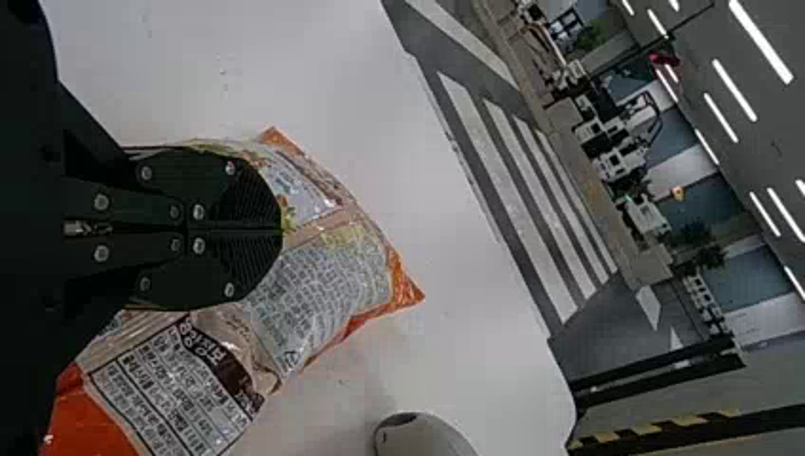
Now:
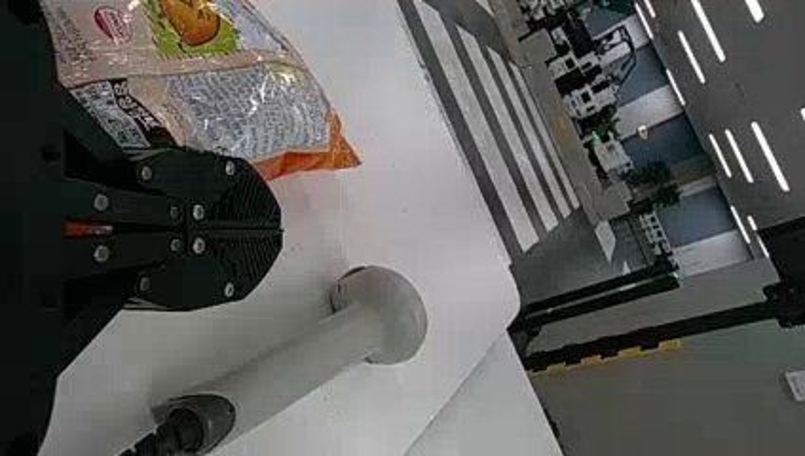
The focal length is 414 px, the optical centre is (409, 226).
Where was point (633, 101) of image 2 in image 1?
[663, 162]
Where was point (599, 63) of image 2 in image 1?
[624, 127]
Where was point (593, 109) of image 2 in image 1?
[622, 171]
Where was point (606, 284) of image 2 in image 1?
[658, 359]
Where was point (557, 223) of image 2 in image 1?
[595, 290]
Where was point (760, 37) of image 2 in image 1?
[791, 97]
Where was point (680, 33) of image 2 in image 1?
[706, 95]
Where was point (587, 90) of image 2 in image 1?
[615, 153]
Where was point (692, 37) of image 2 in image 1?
[719, 99]
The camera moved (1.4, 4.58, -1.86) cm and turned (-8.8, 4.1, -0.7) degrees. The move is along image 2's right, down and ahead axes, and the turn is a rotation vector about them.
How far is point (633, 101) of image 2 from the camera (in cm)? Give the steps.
In image 1: (663, 162)
Lens distortion: small
Without the rotation = (663, 162) rotated by (8.8, -4.1, 0.7) degrees = (633, 102)
Disparity in y = 102 − 101 = 1 px, too small to triangulate
Depth ≈ 1340.0 cm
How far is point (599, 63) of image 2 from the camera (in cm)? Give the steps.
In image 1: (624, 127)
Lens distortion: small
Without the rotation = (624, 127) rotated by (8.8, -4.1, 0.7) degrees = (599, 64)
Disparity in y = 64 − 63 = 1 px, too small to triangulate
Depth ≈ 894.3 cm
